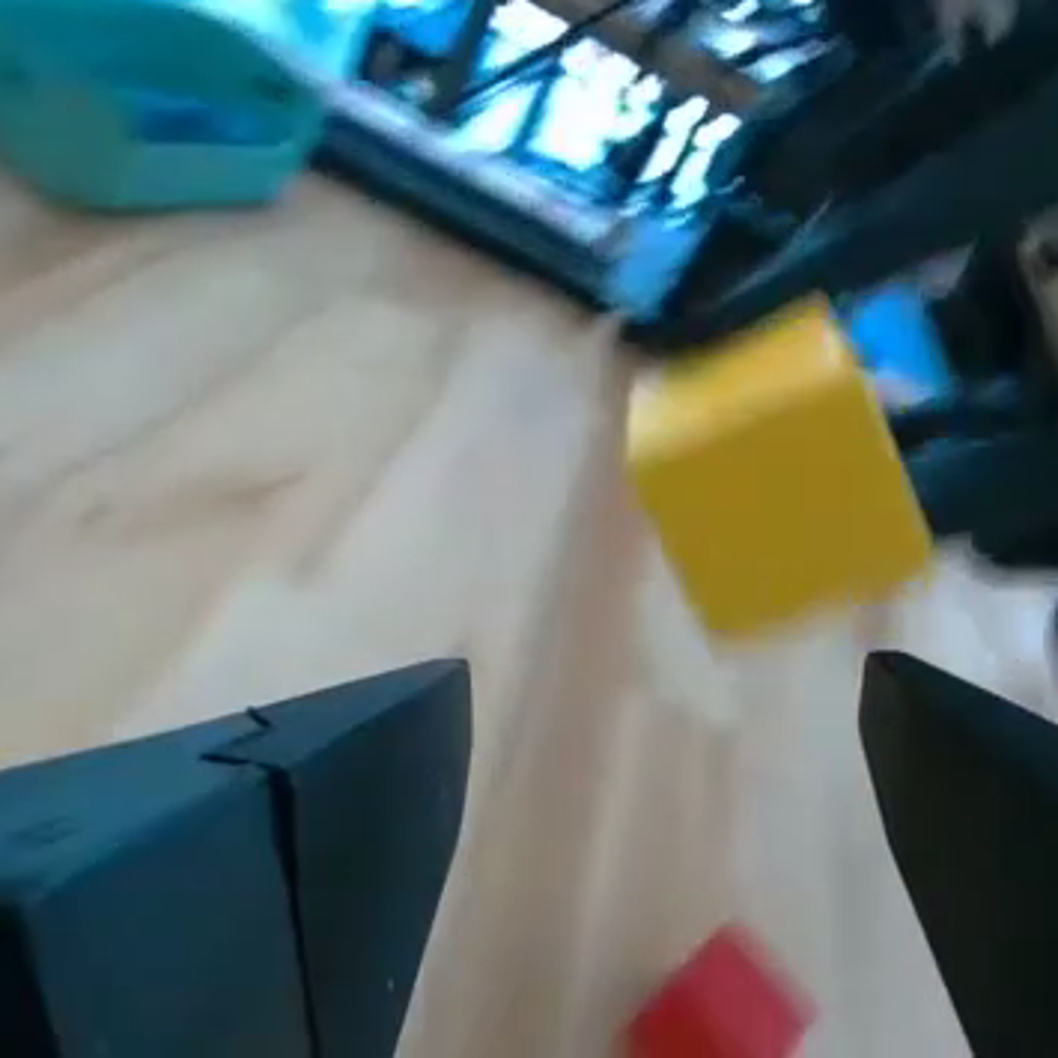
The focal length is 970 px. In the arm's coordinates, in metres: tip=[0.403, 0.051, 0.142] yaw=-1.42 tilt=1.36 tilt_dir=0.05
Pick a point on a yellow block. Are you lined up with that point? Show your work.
Yellow block: pixel (761, 451)
Where the gripper would land, going straight down: below the picture
Error right in the picture ≈ 0.002 m
Error up in the picture ≈ 0.021 m
Picture right, in the arm's axes = (cos(yaw), sin(yaw)) = (cos(-1.42), sin(-1.42)) = (0.150, -0.989)
Picture up, in the arm's axes = (-sin(yaw), cos(yaw)) = (0.989, 0.150)
Move = error right × picture right + error up × picture up = 0.002 × (0.150, -0.989) + 0.021 × (0.989, 0.150) = (0.021, 0.001) m
New position = tip + move = (0.403, 0.051) + (0.021, 0.001) = (0.424, 0.052) m
Distance to move = √(0.021² + 0.001²) = 0.021 m
Lined up (within 0.02 m)? 0.021 ≥ 0.02, so no
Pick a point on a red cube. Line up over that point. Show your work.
Red cube: pixel (728, 1011)
Where the gripper would land, going straight down: below the picture
Error right in the picture ≈ 0.085 m
Error up in the picture ≈ 0.046 m
Picture right, in the arm's axes = (cos(yaw), sin(yaw)) = (cos(-1.42), sin(-1.42)) = (0.150, -0.989)
Picture up, in the arm's axes = (-sin(yaw), cos(yaw)) = (0.989, 0.150)
Move = error right × picture right + error up × picture up = 0.085 × (0.150, -0.989) + 0.046 × (0.989, 0.150) = (0.058, -0.077) m
New position = tip + move = (0.403, 0.051) + (0.058, -0.077) = (0.461, -0.026) m
Distance to move = √(0.058² + (-0.077)²) = 0.096 m
Lined up before moving (within 0.02 m)? 0.096 ≥ 0.02, so no
